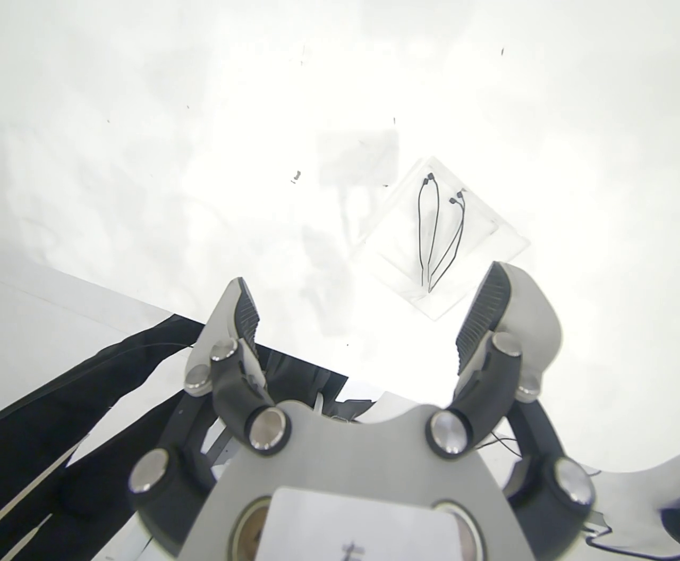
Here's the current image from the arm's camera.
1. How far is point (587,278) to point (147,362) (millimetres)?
1122 mm
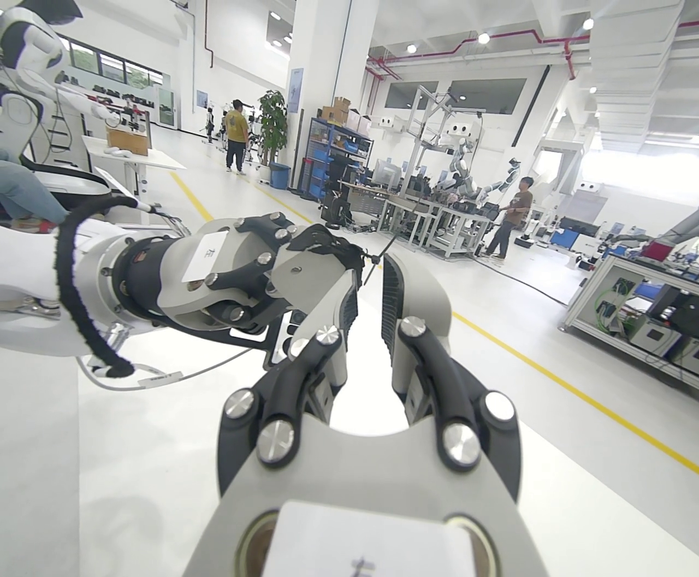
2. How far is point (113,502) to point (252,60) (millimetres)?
7973 mm
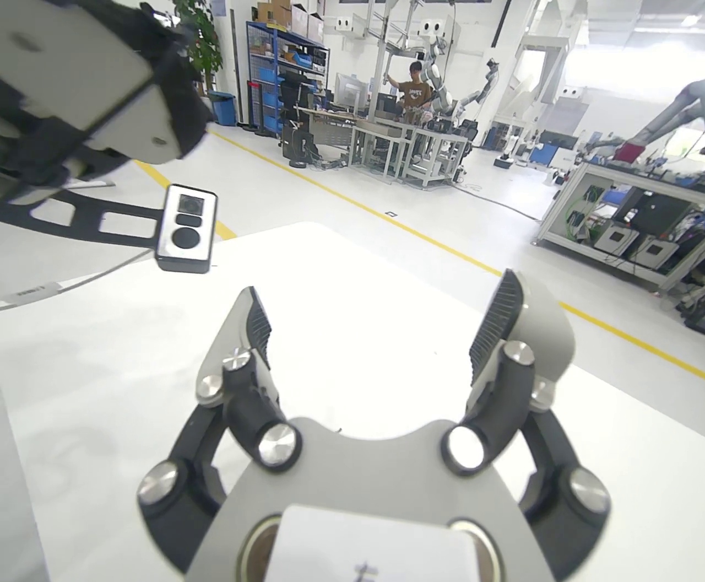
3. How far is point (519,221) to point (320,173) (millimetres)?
2983 mm
